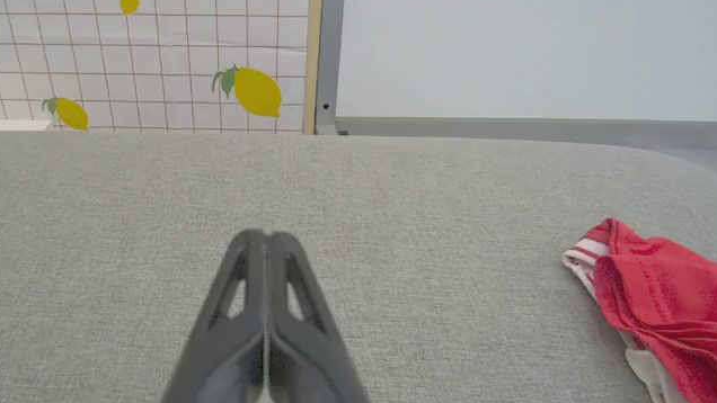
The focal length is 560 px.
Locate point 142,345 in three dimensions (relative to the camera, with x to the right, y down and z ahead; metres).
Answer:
(-0.098, 0.067, 0.245)

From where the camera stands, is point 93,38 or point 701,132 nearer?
point 93,38

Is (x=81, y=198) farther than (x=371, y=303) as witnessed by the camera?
Yes

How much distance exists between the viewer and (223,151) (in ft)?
1.39

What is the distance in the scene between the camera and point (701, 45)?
1196mm

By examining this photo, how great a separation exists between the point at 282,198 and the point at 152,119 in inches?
26.13

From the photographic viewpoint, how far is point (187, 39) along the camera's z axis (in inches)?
34.51

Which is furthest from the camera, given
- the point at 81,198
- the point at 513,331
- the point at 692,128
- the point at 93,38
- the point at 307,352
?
the point at 692,128

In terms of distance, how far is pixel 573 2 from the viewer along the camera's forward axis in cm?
111.2

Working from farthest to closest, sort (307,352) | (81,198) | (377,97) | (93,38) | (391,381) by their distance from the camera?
1. (377,97)
2. (93,38)
3. (81,198)
4. (391,381)
5. (307,352)

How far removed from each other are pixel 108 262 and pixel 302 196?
136 millimetres

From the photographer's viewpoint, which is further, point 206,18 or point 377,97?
point 377,97

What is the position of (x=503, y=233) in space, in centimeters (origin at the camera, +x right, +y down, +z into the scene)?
(8.6, 2.0, 36.4)

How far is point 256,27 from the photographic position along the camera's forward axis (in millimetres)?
884

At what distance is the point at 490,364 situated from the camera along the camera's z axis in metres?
0.27

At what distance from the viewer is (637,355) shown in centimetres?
27.7

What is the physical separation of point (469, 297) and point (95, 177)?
0.25 metres

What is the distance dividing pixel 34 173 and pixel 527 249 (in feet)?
1.07

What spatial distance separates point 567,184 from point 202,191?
26.1 centimetres

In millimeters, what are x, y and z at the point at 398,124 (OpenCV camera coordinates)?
(80, -160, 1202)

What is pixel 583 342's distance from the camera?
0.961 ft

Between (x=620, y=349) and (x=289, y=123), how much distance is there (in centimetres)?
76.1

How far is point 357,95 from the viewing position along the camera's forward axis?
1147 mm
